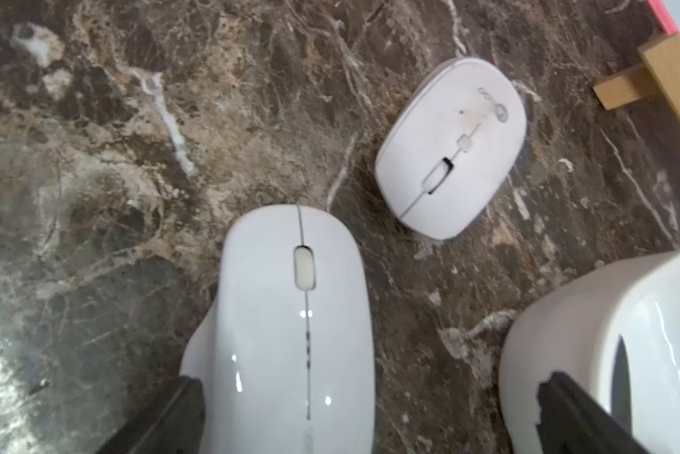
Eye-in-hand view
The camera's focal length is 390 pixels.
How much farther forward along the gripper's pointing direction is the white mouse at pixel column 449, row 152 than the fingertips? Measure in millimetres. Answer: about 107 millimetres
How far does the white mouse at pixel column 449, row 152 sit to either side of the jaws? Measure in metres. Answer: 0.038 metres right
